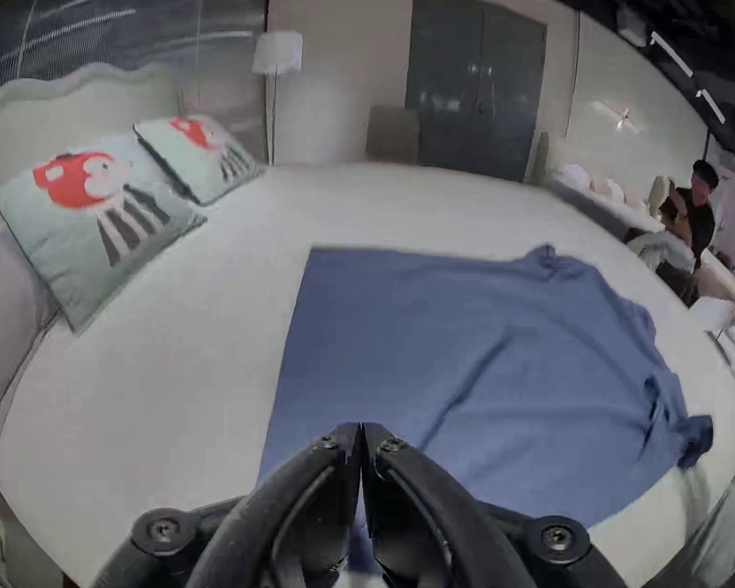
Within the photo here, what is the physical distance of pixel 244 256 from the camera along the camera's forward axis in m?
0.45

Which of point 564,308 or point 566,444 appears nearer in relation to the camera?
point 566,444

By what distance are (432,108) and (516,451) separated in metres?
2.92

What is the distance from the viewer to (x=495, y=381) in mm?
256

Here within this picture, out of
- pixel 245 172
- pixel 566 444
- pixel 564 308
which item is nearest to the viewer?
pixel 566 444

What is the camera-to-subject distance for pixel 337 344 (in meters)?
0.29

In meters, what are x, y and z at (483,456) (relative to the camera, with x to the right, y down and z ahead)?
(0.102, 0.140, 0.193)

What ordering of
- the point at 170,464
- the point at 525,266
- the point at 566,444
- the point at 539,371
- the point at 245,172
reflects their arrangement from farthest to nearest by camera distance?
the point at 245,172 > the point at 525,266 > the point at 539,371 > the point at 566,444 > the point at 170,464

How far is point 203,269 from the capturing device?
0.41m

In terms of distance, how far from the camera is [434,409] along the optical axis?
9.11 inches

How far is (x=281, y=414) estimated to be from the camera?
0.728ft

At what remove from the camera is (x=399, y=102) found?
221.5cm

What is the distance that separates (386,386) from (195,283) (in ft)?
1.12

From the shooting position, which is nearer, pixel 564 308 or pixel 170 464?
pixel 170 464

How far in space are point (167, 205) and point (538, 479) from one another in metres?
0.75

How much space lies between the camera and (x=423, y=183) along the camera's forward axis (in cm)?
92.7

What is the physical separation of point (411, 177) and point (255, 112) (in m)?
2.00

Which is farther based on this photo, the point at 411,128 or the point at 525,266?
the point at 411,128

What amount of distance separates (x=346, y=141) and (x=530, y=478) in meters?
2.84

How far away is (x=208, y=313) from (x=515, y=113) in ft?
10.67

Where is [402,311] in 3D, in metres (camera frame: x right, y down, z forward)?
(0.045, 0.022, 0.342)

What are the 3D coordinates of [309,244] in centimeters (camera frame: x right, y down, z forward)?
(-10.7, -9.1, 48.3)

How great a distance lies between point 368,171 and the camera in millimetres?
1033
